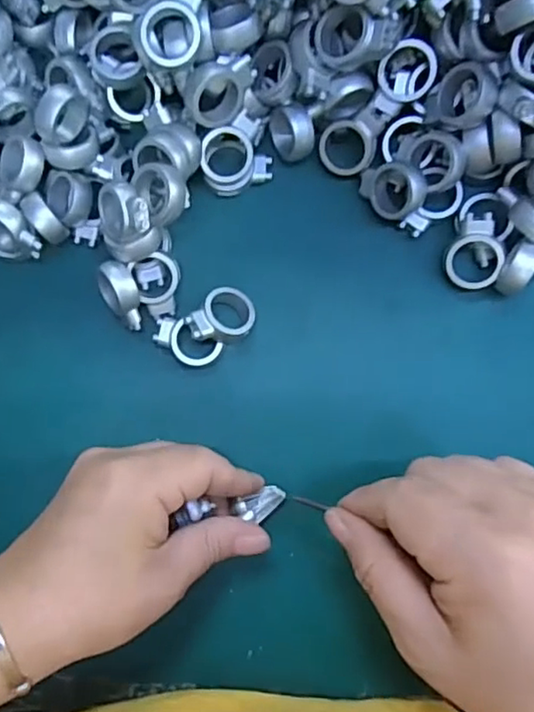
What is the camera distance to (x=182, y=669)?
0.289m

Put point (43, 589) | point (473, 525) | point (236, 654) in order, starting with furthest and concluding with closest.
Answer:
point (236, 654) > point (43, 589) > point (473, 525)

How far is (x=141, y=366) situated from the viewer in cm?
30.3

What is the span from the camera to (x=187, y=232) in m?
0.306

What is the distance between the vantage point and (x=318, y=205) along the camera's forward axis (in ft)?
1.020

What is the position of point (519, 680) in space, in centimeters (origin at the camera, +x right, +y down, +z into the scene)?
(7.5, 9.7, 19.0)

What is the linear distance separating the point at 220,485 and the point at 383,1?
0.208 m

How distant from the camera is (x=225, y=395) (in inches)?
11.87

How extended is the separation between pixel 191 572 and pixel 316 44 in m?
0.231

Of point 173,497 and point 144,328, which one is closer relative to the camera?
point 173,497

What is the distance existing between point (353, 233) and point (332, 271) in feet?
0.069

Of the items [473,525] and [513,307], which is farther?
[513,307]

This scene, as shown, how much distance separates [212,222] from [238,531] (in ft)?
0.488

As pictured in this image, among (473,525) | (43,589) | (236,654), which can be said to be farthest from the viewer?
(236,654)

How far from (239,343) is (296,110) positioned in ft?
0.369

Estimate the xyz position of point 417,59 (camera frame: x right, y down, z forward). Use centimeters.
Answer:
(6.8, -13.6, 29.3)

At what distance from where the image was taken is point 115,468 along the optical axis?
0.234 metres

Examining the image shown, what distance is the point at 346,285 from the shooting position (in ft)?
1.011

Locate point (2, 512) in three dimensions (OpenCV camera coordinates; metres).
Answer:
(-0.132, 0.078, 0.301)

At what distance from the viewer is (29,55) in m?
0.301

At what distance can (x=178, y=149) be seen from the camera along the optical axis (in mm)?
276

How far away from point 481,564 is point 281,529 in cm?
12.0
